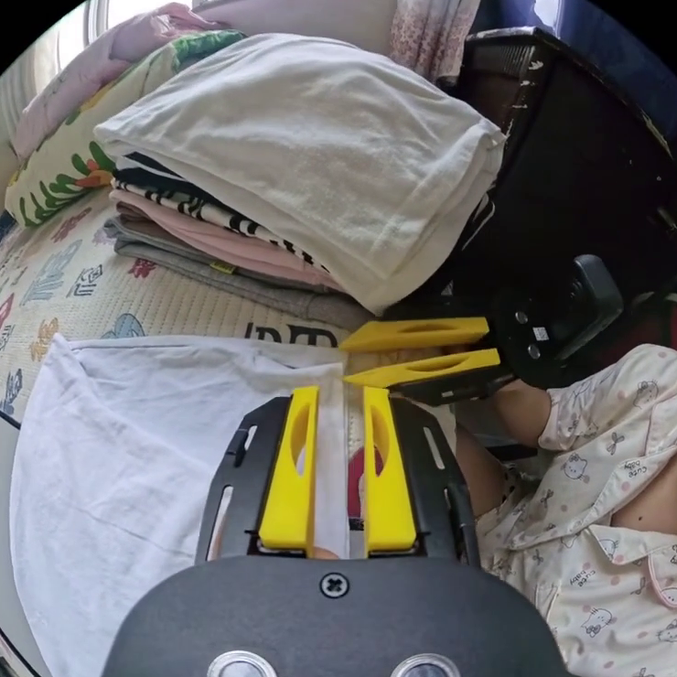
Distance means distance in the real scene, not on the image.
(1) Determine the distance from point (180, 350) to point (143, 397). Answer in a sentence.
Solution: It comes to 6.2 cm.
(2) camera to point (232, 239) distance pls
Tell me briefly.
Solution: Around 25.9 cm.
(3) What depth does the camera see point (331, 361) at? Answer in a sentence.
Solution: It's roughly 25.4 cm from the lens.
